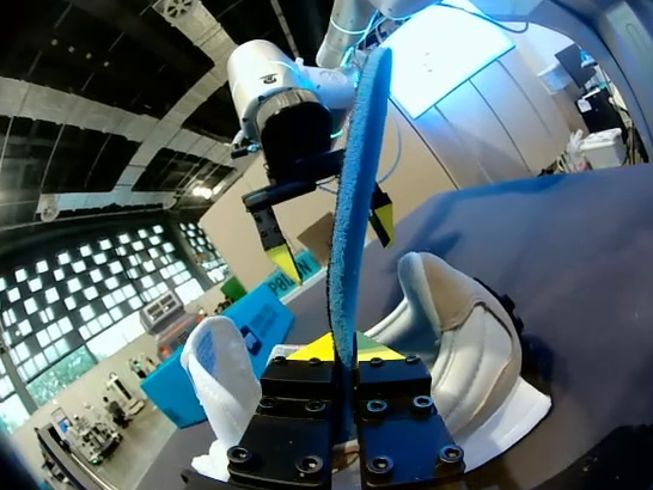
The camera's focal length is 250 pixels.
excess range of pixel (461, 177) relative to pixel (279, 275):
28 centimetres
pixel (242, 206) z-depth:
246 centimetres
camera-to-pixel (532, 367) distance:
11 centimetres
range to pixel (478, 99):
170 centimetres
